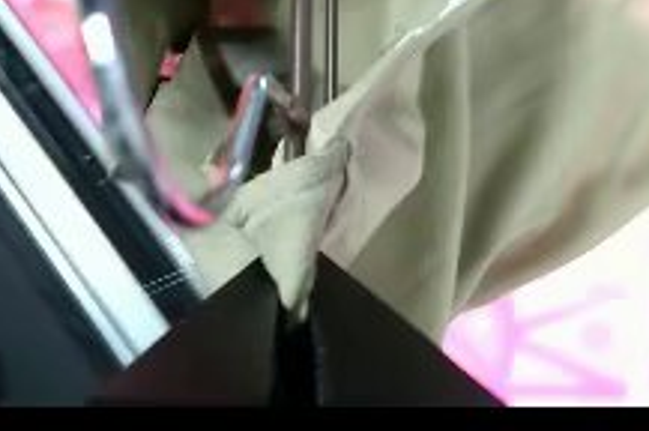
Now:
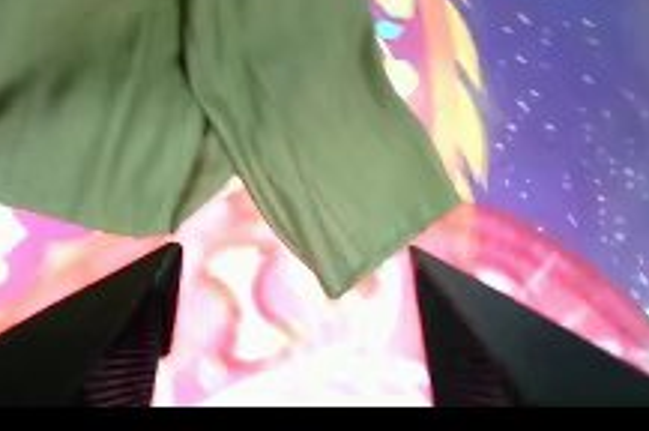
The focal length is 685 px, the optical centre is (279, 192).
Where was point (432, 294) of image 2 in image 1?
on the gripper
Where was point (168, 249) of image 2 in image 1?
on the gripper
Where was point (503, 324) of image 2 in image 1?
on the gripper
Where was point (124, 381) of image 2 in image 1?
on the gripper
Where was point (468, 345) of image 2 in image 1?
on the gripper
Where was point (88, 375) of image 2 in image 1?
on the gripper
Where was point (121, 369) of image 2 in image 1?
on the gripper
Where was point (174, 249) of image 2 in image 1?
on the gripper
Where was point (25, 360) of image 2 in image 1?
on the gripper
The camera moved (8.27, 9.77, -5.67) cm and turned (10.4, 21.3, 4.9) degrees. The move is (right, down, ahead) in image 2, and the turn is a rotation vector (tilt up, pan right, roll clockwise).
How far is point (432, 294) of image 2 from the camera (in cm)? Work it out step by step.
Same point in image 1: it moves with the camera, so can't triangulate
Depth ≈ 14.6 cm
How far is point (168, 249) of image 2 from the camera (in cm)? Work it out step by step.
Same point in image 1: it moves with the camera, so can't triangulate
Depth ≈ 15.7 cm
